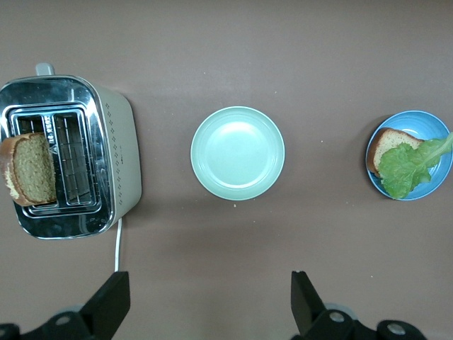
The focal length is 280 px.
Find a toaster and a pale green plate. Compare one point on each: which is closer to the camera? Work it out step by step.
Toaster: at (117, 152), depth ≈ 45.0 cm
Pale green plate: at (237, 153), depth ≈ 59.5 cm
Compare the depths: 45.0 < 59.5
Closer to the camera: toaster
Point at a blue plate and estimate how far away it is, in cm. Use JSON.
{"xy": [437, 170], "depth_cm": 61.3}
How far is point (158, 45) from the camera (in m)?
0.562
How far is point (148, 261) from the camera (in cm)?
62.7
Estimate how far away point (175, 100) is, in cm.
58.0
